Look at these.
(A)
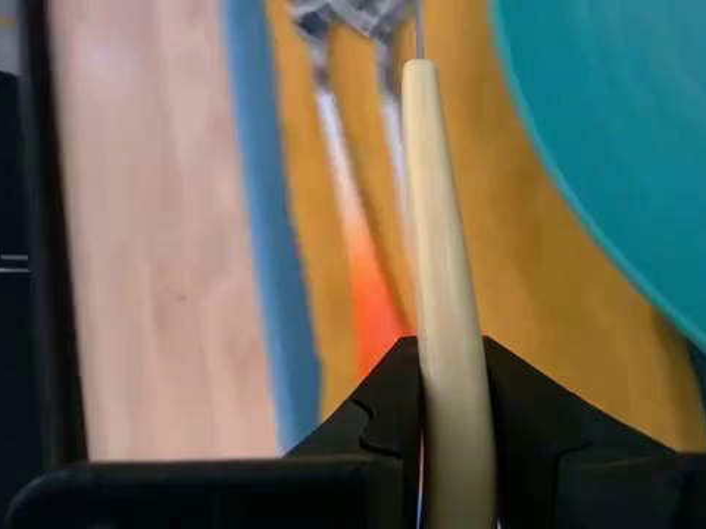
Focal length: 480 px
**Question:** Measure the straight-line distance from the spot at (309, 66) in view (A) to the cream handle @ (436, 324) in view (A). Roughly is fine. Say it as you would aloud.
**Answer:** One hundred thirty-six millimetres

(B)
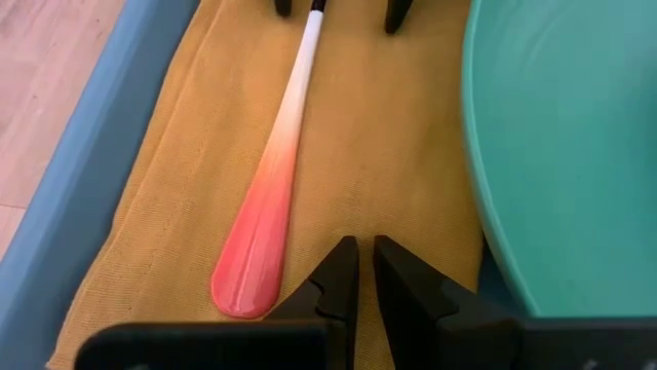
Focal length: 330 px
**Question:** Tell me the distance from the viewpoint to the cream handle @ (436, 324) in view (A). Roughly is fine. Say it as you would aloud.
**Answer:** Eighty-one millimetres

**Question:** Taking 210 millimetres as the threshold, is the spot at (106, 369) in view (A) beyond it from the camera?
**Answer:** Yes

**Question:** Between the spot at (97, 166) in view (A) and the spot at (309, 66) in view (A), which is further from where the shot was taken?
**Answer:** The spot at (97, 166) in view (A)

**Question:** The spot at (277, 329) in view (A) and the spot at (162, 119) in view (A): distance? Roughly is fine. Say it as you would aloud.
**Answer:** One hundred seventy-two millimetres

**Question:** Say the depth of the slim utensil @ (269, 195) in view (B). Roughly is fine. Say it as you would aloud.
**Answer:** One hundred seven millimetres

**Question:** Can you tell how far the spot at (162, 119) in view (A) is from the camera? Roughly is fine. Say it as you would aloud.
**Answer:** Two hundred eighty-six millimetres

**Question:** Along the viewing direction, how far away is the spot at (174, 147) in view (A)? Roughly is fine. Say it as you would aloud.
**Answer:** Two hundred seventy-six millimetres

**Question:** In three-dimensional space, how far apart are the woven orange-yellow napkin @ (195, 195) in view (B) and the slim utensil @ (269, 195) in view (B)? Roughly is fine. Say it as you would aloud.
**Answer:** Twenty-four millimetres

